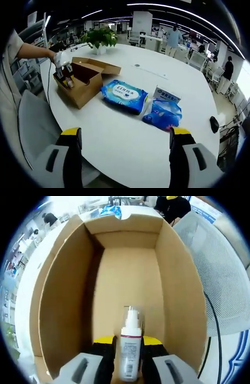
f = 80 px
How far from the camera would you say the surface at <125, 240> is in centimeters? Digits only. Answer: 14.8
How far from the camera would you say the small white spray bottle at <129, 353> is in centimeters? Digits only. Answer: 8.3
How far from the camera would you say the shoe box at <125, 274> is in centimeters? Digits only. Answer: 15.0
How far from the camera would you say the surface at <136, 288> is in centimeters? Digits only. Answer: 14.4
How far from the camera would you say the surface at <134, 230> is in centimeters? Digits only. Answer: 12.3
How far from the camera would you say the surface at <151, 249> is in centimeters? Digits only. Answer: 17.1
